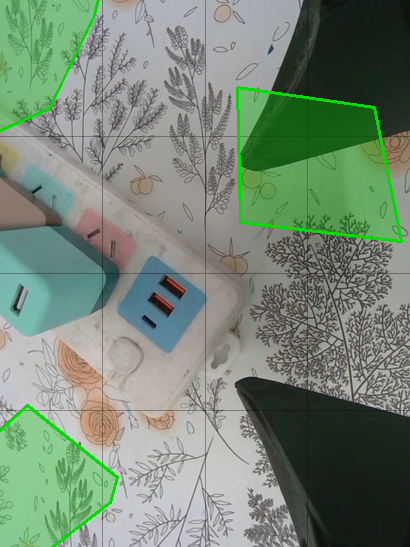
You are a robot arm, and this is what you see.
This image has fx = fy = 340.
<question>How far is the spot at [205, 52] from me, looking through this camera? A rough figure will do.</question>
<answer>18 centimeters</answer>
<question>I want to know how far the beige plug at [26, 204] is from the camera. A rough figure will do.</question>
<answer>15 centimeters</answer>
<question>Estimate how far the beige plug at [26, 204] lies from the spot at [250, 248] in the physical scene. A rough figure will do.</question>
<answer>11 centimeters</answer>
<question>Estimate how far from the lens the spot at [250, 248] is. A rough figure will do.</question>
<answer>18 centimeters</answer>
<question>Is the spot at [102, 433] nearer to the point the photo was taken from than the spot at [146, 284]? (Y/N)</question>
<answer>N</answer>
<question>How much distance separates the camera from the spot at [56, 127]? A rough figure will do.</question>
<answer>21 centimeters</answer>
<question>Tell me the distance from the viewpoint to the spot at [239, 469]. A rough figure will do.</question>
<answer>18 centimeters</answer>
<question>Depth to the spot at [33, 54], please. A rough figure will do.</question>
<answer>21 centimeters</answer>
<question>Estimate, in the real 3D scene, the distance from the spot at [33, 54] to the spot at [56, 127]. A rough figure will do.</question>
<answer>5 centimeters</answer>
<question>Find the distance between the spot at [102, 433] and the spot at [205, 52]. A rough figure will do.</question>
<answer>23 centimeters</answer>
